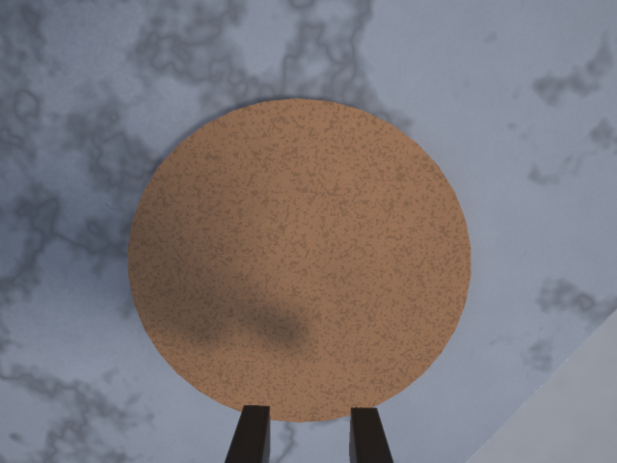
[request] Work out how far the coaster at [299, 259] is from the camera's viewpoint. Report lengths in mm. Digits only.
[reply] 139
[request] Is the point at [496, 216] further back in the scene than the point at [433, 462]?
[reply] No.
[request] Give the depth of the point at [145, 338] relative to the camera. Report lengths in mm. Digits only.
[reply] 151
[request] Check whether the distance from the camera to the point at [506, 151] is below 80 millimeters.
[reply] No.
